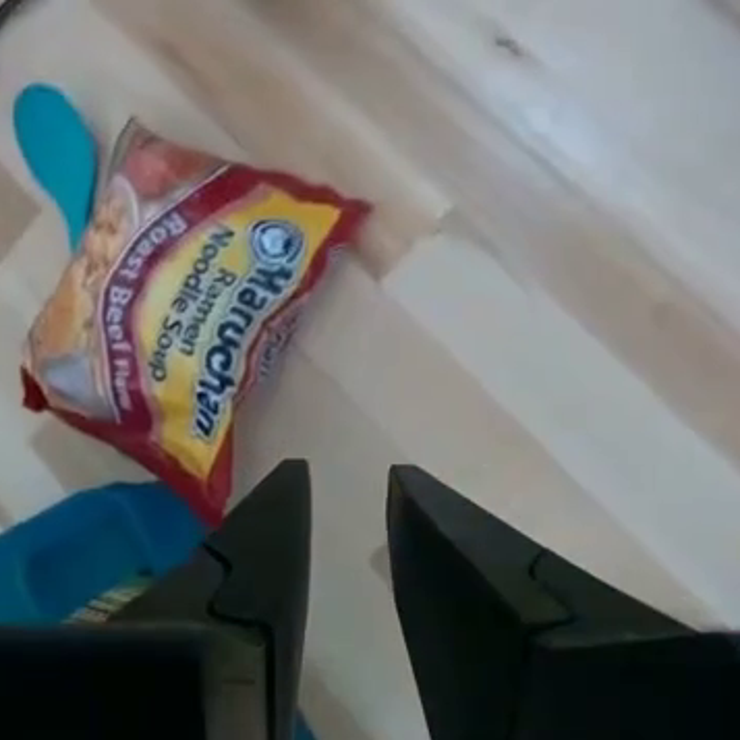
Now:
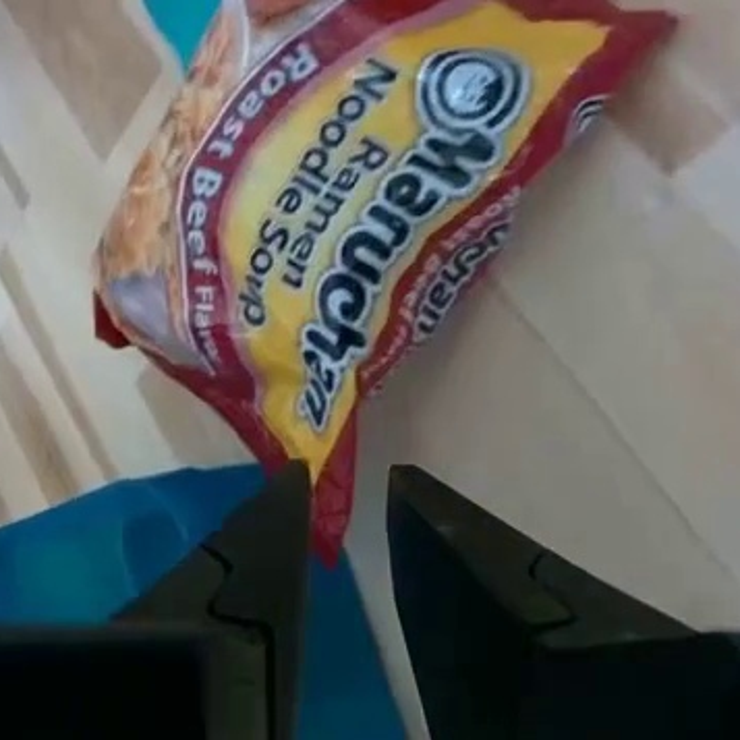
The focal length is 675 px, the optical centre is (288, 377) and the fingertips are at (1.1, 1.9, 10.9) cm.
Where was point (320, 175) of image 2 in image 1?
[197, 289]
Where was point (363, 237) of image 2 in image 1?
[229, 323]
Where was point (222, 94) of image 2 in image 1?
[123, 240]
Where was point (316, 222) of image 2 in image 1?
[198, 317]
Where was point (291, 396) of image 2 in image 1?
[186, 424]
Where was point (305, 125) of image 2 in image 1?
[183, 261]
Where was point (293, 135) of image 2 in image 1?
[176, 267]
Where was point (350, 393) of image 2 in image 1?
[228, 414]
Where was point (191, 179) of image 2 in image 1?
[108, 293]
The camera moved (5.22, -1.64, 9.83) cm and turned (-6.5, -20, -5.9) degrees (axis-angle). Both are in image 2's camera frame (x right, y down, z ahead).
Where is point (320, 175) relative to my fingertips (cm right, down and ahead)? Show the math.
In image 1: (197, 289)
Lens distortion: small
Corrected for the turn = (197, 289) rotated by (6.5, 20, 5.9) degrees = (450, 210)
Shift in x = 450 - 320 = 130 px
Pixels from centre = 450 - 288 = 162 px
Depth = (focal length * move right - pixels from centre * move ahead) / shift = (675 * 5.22 - 162 * 9.83) / 130 = (3523.5 - 1592.46) / 130 = 1931.04 / 130 = 14.9 cm
Right of the camera = (x - centre x) * depth / focal length = (320 - 288) * 14.9 / 675 = 0.7 cm
Down from the camera = (y - centre y) * depth / focal length = (175 - 377) * 14.9 / 675 = -4.5 cm
Offset = (right, down, depth) - fingertips = (0.7, -4.5, 14.9) - (1.1, 1.9, 10.9) = (-0.4, -6.4, 4.0) cm
Between the fingers? no
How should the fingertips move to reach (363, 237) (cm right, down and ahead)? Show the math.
In image 1: (229, 323)
Lens distortion: small
Corrected for the turn = (229, 323) rotated by (6.5, 20, 5.9) degrees = (480, 248)
Shift in x = 480 - 363 = 117 px
Pixels from centre = 480 - 288 = 192 px
Depth = (focal length * move right - pixels from centre * move ahead) / shift = (675 * 5.22 - 192 * 9.83) / 117 = (3523.5 - 1887.36) / 117 = 1636.14 / 117 = 14.0 cm
Right of the camera = (x - centre x) * depth / focal length = (363 - 288) * 14.0 / 675 = 1.6 cm
Down from the camera = (y - centre y) * depth / focal length = (237 - 377) * 14.0 / 675 = -2.9 cm
Offset = (right, down, depth) - fingertips = (1.6, -2.9, 14.0) - (1.1, 1.9, 10.9) = (0.5, -4.8, 3.1) cm
Between the fingers? no
